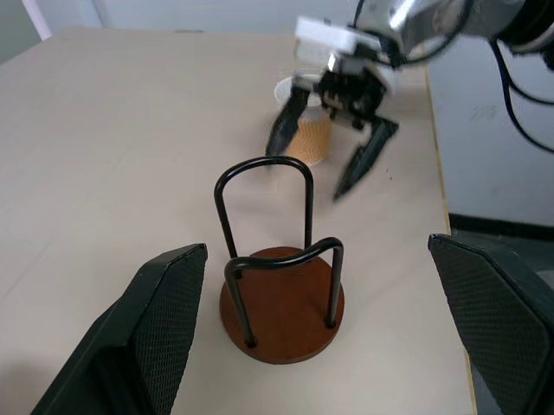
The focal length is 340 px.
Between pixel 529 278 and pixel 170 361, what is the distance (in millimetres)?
77

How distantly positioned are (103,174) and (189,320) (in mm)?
365

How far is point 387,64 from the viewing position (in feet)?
0.870

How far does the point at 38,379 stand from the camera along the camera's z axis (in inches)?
10.09

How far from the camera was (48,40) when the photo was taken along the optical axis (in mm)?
694

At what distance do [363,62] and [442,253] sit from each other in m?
0.205

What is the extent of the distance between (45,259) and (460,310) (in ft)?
1.174

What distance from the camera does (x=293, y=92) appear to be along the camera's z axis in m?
0.318

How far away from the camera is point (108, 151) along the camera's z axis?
42.3 centimetres

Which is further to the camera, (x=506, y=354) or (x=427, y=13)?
(x=427, y=13)

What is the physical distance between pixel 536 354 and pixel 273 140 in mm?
268

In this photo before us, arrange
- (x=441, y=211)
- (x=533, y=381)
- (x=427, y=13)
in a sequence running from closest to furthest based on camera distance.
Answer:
(x=533, y=381)
(x=427, y=13)
(x=441, y=211)

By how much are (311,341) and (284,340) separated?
0.020 metres

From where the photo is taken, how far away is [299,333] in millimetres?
260

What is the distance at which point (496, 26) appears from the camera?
0.954 feet

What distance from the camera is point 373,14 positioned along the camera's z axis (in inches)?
10.67

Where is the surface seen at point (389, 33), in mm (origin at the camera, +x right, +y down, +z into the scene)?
(89, -139, 266)

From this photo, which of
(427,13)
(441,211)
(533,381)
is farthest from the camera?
(441,211)

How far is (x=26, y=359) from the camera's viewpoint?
0.266 m

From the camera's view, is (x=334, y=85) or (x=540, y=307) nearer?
(x=540, y=307)

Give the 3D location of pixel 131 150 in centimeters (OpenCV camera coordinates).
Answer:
(-18.2, -7.4, 42.3)

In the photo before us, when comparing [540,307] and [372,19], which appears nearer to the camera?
[540,307]

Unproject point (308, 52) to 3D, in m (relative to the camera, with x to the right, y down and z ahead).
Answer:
(0.023, -0.114, 0.247)
